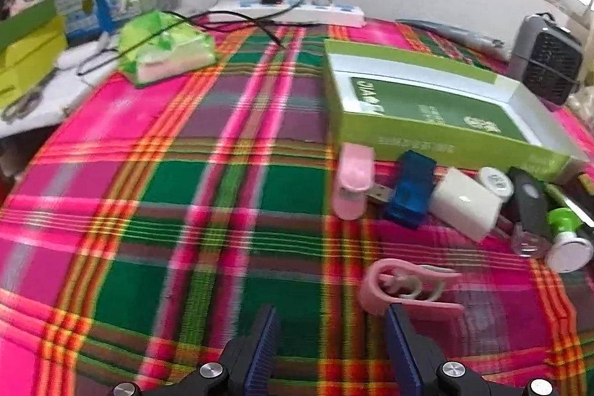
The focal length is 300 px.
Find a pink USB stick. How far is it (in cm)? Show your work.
Pixel: (353, 179)
Edge pixels: (334, 178), (371, 186)
Size in pixels = √((371 − 334)² + (186 − 178)²) = 38 px
Physical size ≈ 1.9 cm
Distance from the camera = focal length × physical size / size in pixels = 300 × 1.9 / 38 = 15.0 cm
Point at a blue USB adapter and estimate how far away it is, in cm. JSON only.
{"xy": [410, 189], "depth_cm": 16.2}
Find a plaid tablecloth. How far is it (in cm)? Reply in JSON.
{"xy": [174, 213], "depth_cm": 15.2}
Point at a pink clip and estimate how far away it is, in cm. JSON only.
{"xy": [403, 288], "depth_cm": 13.3}
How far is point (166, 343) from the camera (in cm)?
11.1
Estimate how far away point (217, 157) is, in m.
0.181
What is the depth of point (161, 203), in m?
0.155
